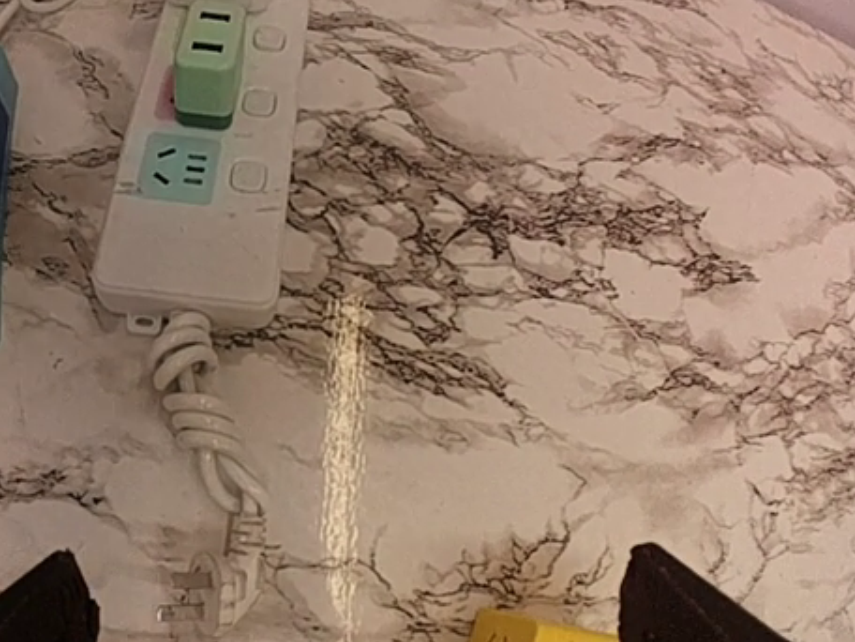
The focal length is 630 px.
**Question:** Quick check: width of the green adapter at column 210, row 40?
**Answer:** ~0.027 metres

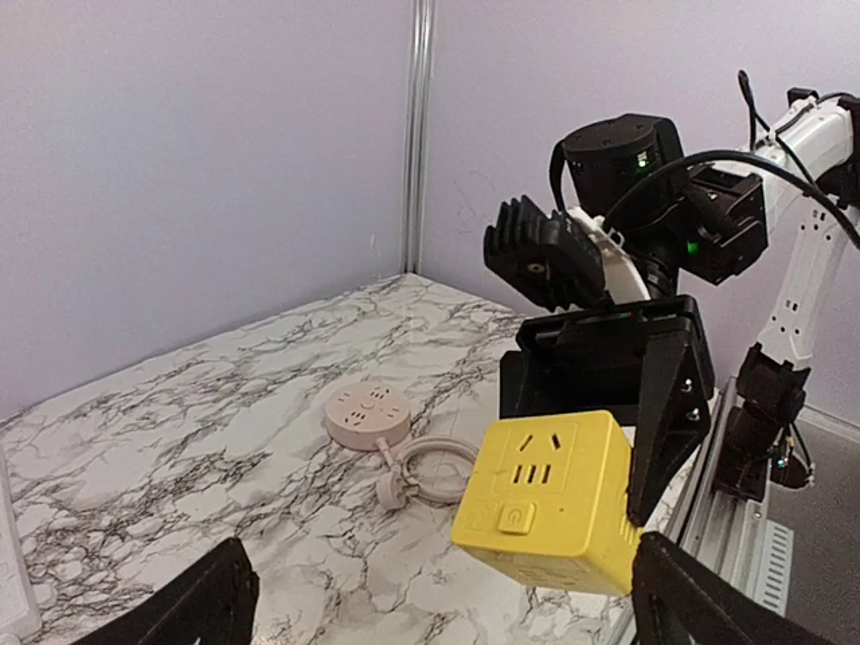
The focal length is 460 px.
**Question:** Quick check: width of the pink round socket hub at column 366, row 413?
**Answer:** ~0.095 metres

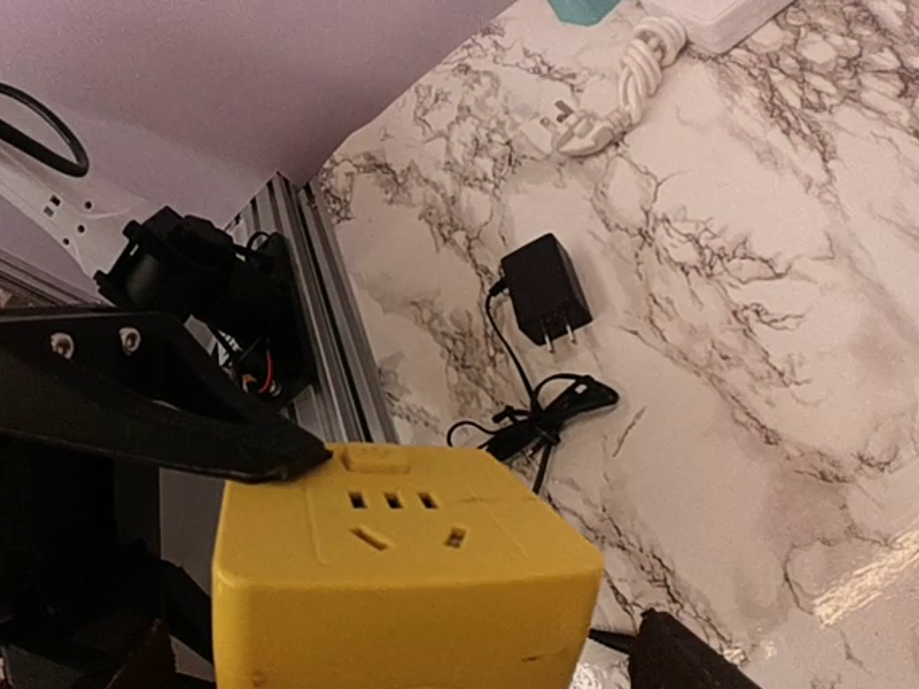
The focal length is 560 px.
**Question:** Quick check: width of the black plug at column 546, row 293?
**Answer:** ~0.037 metres

